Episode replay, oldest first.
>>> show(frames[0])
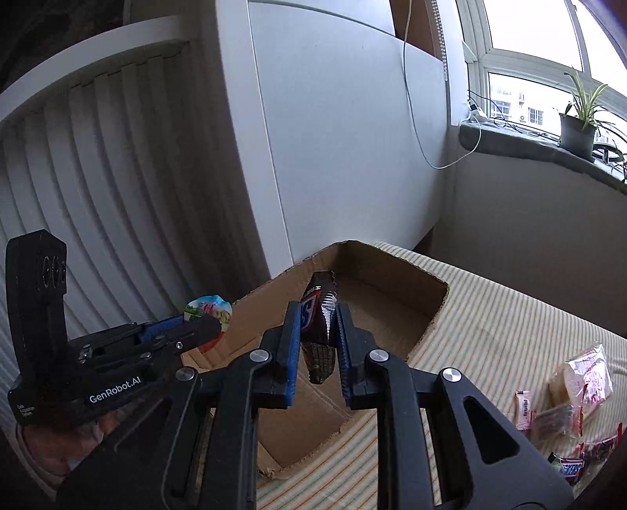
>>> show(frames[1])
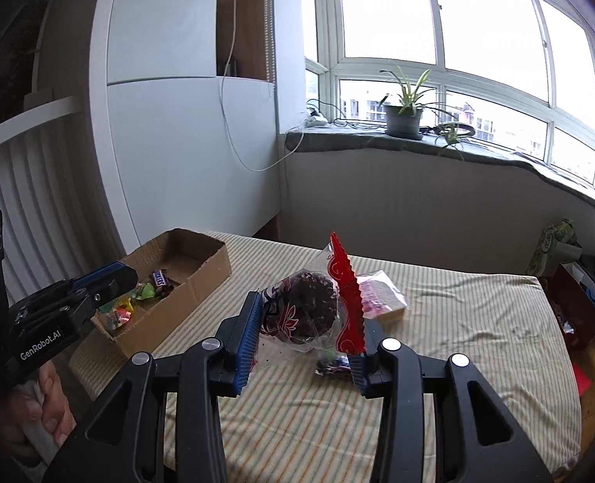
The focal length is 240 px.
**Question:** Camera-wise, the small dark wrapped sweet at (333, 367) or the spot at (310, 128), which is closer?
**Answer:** The small dark wrapped sweet at (333, 367).

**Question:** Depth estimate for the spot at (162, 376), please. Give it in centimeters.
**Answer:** 5.9 centimeters.

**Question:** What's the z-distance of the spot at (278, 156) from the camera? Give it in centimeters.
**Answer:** 85.6 centimeters.

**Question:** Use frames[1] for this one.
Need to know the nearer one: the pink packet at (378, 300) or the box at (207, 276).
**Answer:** The pink packet.

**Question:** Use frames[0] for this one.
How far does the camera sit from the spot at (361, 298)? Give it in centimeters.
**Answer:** 31.5 centimeters.

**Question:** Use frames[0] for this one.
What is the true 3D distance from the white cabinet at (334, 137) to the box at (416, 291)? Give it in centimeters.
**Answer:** 21.6 centimeters.

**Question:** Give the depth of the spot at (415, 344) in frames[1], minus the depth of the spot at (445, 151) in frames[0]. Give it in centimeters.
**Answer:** -32.7 centimeters.

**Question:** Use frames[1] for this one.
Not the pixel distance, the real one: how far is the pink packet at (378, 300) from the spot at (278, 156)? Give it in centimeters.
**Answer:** 70.1 centimeters.

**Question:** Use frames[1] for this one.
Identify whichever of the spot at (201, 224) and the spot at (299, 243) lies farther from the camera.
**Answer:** The spot at (299, 243).

